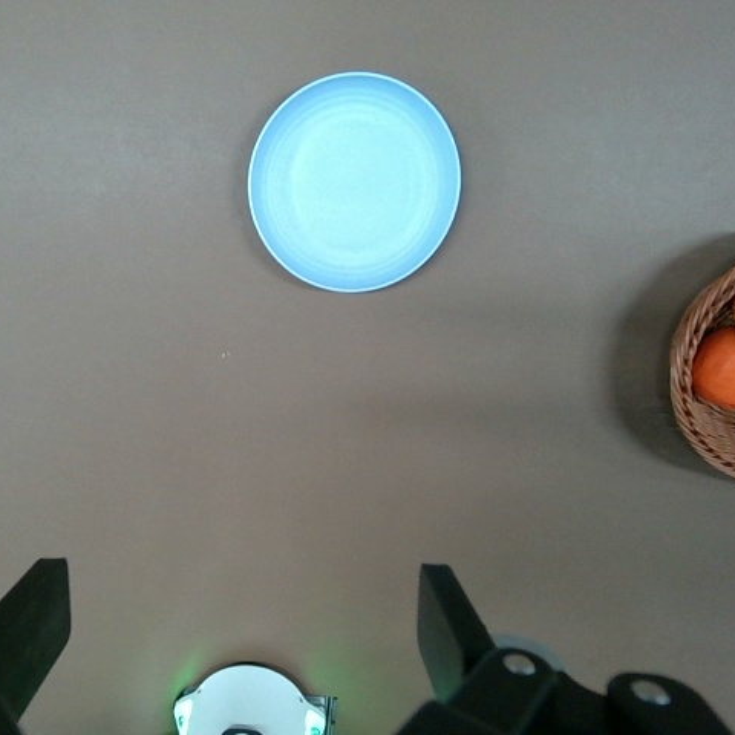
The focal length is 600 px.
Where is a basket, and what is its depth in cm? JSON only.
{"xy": [728, 437], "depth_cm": 59.4}
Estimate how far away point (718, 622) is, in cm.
67.8
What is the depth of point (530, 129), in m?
0.56
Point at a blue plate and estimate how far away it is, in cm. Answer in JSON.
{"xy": [354, 164], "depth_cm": 57.0}
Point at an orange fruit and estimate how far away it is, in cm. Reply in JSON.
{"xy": [728, 363], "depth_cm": 52.9}
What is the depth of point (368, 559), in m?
0.68
